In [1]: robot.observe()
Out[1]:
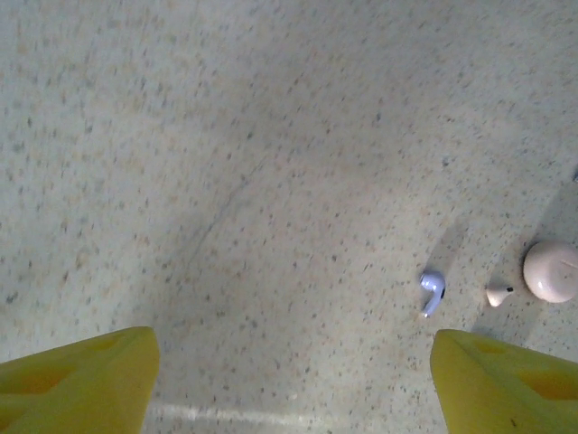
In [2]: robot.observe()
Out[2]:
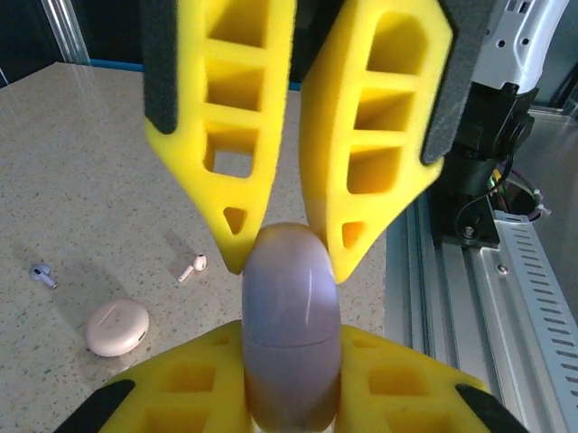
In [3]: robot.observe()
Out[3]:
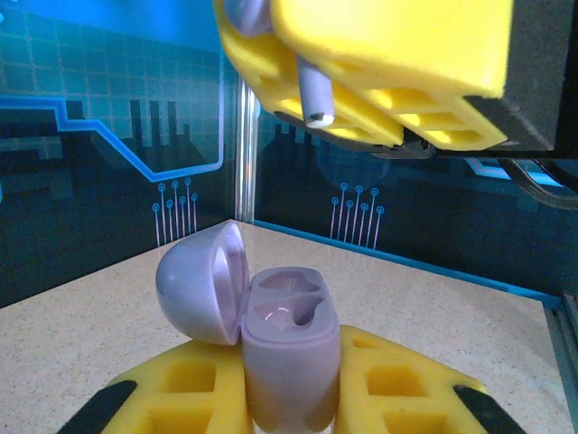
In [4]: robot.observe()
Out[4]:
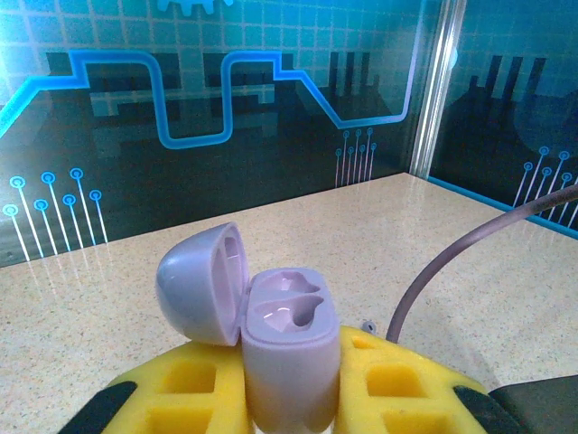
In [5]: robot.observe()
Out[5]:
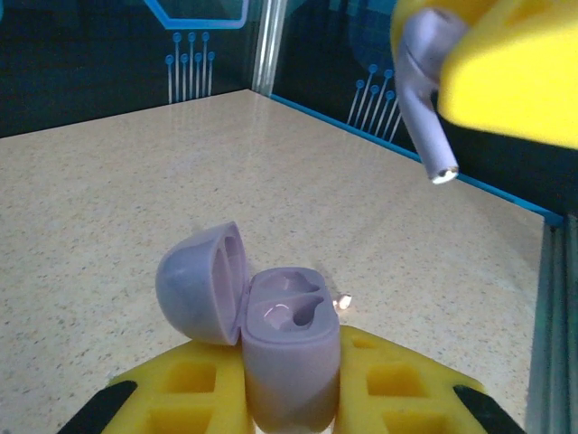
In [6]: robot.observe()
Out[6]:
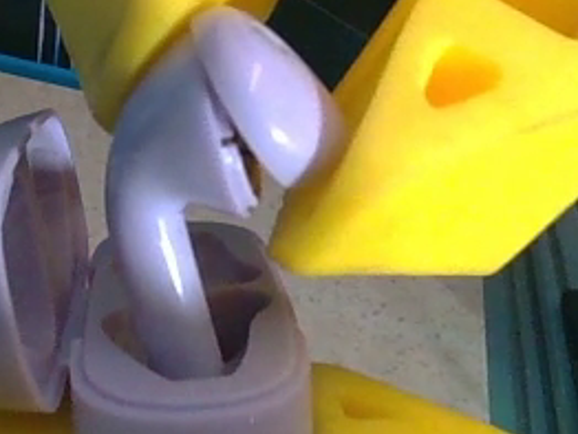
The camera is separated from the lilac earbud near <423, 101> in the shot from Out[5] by 7.0 cm.
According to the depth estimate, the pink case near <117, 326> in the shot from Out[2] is 27.7 cm from the camera.
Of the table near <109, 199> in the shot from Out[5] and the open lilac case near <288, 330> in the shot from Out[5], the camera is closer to the open lilac case.
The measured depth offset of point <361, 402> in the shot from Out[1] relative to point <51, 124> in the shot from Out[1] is 4.7 cm.
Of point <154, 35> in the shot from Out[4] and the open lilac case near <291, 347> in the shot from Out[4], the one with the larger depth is point <154, 35> in the shot from Out[4].
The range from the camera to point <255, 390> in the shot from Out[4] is 6.6 cm.
